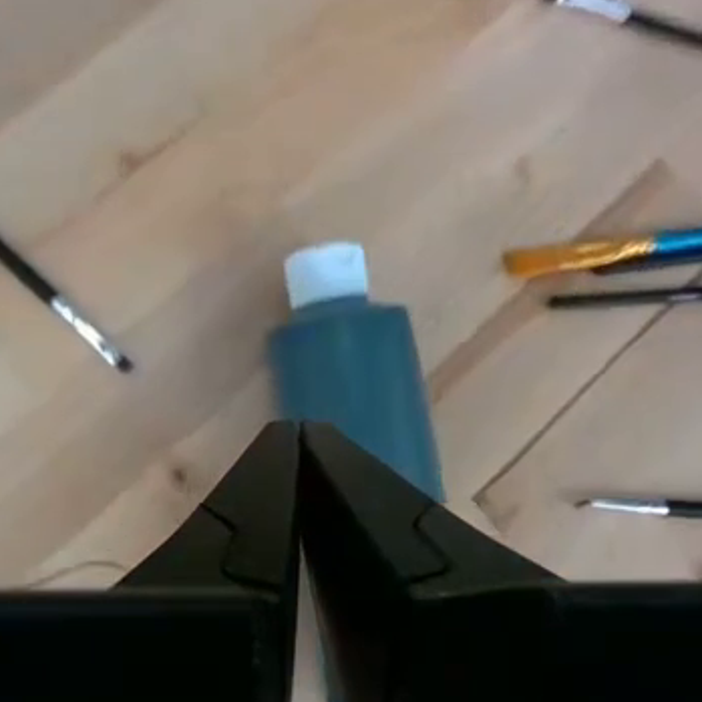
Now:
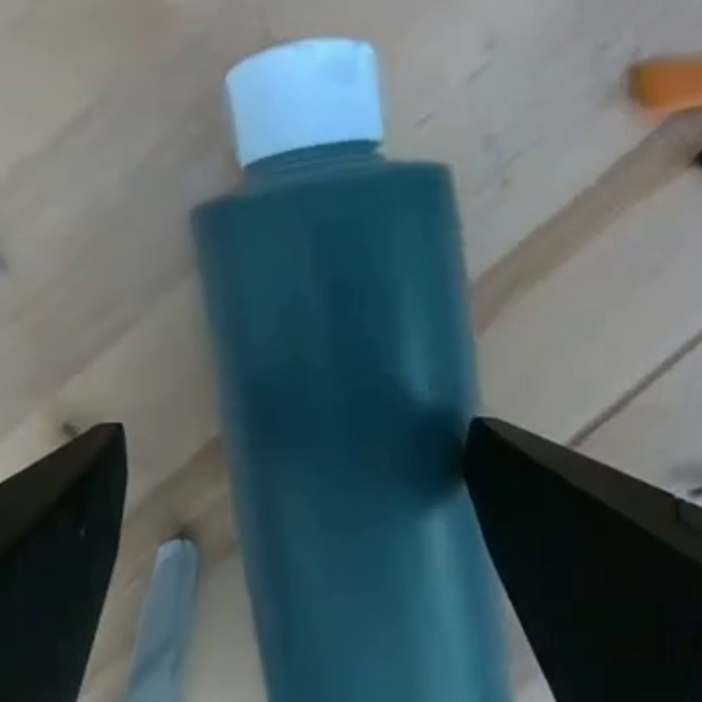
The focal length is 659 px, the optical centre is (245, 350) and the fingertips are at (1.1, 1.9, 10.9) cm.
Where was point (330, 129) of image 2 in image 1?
[341, 289]
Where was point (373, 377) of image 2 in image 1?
[372, 430]
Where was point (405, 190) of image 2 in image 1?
[382, 321]
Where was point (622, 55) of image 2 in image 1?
[498, 245]
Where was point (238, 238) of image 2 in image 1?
[292, 349]
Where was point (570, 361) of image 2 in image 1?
[491, 422]
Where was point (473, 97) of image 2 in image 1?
[417, 267]
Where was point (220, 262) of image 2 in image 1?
[282, 363]
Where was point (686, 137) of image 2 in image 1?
[541, 291]
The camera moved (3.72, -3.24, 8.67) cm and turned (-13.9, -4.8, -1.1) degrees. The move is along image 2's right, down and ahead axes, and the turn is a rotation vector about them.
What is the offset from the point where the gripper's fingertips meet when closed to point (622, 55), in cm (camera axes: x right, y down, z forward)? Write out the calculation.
Same point in image 1: (498, 245)
Lens distortion: small, but the point shifts too little to triangulate reliably
Depth ~ 14.7 cm
Right of the camera = (x - centre x) * depth / focal length = (622 - 245) * 14.7 / 659 = 8.4 cm
Down from the camera = (y - centre y) * depth / focal length = (55 - 350) * 14.7 / 659 = -6.6 cm
From the fingertips = (right, down, depth) - fingertips = (8.4, -6.6, 14.7) - (1.1, 1.9, 10.9) = (7.3, -8.5, 3.8) cm
Between the fingers? no
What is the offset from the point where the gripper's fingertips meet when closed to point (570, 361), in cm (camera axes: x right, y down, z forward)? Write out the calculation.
Same point in image 1: (491, 422)
Lens distortion: small
Without the rotation = (491, 422) rotated by (13.9, 4.8, 1.1) degrees = (557, 266)
Shift in y = 266 - 361 = -95 px
Pixels from centre = 266 - 350 = -84 px
Depth = (focal length * move down - pixels from centre * move ahead) / shift = (659 * (-3.24) - (-84) * 8.67) / (-95) = (-2135.16 - (-728.28)) / (-95) = -1406.88 / (-95) = 14.8 cm
Right of the camera = (x - centre x) * depth / focal length = (570 - 245) * 14.8 / 659 = 7.3 cm
Down from the camera = (y - centre y) * depth / focal length = (361 - 350) * 14.8 / 659 = 0.2 cm
From the fingertips = (right, down, depth) - fingertips = (7.3, 0.2, 14.8) - (1.1, 1.9, 10.9) = (6.2, -1.7, 3.9) cm
Between the fingers? no
